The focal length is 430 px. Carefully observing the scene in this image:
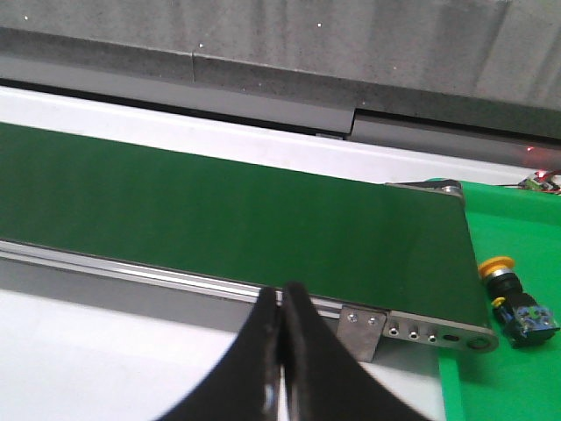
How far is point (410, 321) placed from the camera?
1.050 ft

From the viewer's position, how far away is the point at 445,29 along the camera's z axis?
27.35 inches

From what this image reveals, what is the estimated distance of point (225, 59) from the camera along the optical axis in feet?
1.830

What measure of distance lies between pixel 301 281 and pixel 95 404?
18.0 centimetres

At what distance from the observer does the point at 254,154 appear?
57.2 centimetres

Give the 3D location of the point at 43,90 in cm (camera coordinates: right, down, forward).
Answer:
(-35.1, -16.4, 65.2)

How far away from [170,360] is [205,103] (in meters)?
0.375

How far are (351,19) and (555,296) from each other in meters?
0.493

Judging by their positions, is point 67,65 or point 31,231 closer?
point 31,231

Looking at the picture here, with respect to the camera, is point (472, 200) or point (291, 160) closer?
point (472, 200)

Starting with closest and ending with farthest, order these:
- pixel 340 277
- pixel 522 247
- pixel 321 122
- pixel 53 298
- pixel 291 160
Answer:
pixel 340 277, pixel 53 298, pixel 522 247, pixel 291 160, pixel 321 122

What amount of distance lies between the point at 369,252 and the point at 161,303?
0.633ft

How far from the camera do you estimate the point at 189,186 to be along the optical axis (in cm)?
40.9

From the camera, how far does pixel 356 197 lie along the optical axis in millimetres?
414

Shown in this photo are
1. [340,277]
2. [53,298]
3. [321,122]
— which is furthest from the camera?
[321,122]

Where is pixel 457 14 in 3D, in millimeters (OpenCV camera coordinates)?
(309, -320, 751)

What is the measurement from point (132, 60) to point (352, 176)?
33.0 centimetres

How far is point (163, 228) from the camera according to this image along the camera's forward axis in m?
0.368

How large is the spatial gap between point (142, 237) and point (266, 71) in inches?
11.53

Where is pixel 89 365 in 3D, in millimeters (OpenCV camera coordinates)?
(-150, 132, 348)

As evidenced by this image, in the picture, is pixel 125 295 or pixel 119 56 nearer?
pixel 125 295

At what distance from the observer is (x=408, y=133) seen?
0.598 meters

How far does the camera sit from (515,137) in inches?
22.73
